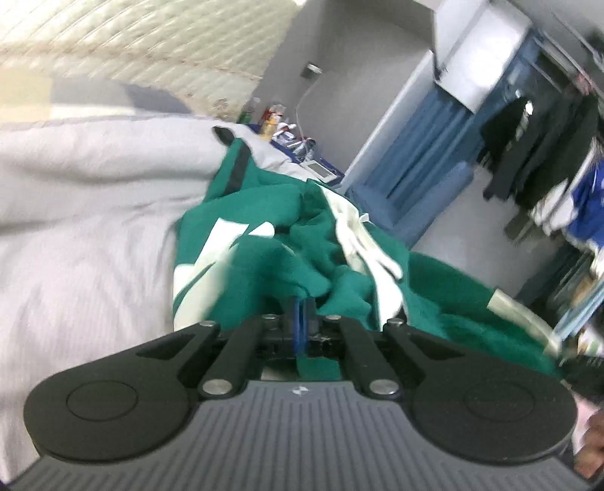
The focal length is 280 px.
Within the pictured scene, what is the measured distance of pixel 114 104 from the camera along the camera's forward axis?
1.243 ft

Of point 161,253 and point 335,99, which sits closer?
point 161,253

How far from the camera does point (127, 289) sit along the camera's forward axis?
27.1cm

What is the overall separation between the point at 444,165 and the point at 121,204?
6.376 feet

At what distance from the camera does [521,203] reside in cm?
108.3

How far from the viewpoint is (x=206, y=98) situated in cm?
81.8

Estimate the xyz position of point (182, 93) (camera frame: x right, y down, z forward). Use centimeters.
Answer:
(-36.3, -43.9, 71.7)

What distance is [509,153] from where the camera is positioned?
1.013m

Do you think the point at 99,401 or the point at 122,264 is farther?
the point at 122,264

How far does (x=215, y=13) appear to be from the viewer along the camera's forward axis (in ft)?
1.890

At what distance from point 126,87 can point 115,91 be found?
1.99 inches

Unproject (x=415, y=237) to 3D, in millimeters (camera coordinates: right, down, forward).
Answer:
(680, -3, 1607)

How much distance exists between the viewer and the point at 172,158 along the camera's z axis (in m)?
0.409

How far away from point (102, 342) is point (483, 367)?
28.6 centimetres

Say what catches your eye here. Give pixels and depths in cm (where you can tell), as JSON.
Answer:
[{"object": "green garment", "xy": [272, 261]}, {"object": "grey bedspread", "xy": [87, 234], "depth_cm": 27.1}]

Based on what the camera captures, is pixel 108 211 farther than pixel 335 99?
No

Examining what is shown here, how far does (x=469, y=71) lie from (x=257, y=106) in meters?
1.524

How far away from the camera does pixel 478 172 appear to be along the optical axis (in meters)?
1.613
